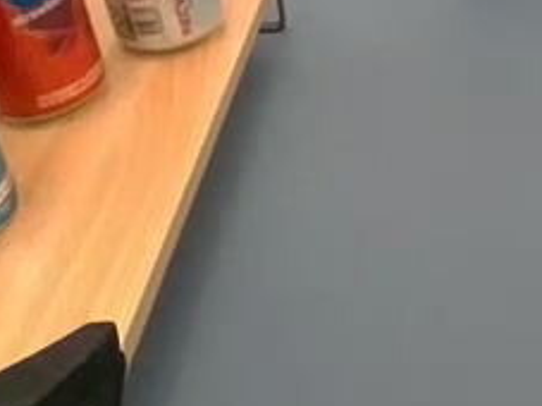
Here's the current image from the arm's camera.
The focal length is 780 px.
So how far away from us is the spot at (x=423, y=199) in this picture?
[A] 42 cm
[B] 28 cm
A

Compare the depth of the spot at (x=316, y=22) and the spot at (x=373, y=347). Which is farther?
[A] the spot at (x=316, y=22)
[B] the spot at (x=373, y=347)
A

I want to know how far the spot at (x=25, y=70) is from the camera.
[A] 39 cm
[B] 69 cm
A

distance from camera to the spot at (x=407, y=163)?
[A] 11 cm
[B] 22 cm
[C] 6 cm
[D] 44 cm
D

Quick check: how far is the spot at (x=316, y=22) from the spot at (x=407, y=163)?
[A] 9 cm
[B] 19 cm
B

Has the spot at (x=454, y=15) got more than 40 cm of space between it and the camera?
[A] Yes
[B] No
A

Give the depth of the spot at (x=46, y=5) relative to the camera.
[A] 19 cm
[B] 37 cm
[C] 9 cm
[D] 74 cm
B

